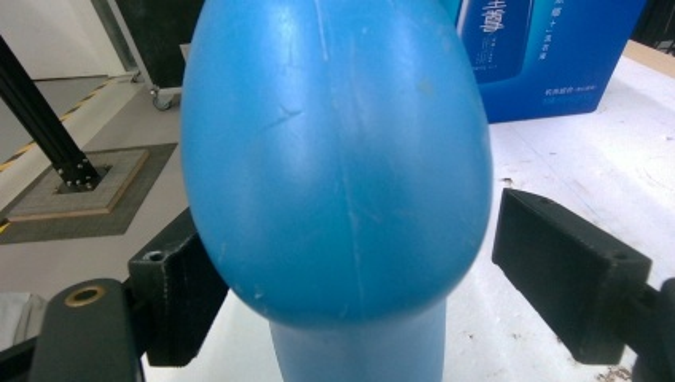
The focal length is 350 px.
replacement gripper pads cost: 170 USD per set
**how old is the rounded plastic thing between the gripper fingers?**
can't tell from a photo

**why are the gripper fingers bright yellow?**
they're not, they're black

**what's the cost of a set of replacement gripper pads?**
A set costs 170 USD.

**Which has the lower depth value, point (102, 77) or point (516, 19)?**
point (516, 19)

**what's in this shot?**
A smooth, rounded blue object sits between two black gripper fingers over a white surface, with a blue printed box behind it and a floor area off to the left.

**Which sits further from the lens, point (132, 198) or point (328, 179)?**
point (132, 198)

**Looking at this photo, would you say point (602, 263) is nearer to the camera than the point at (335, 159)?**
no

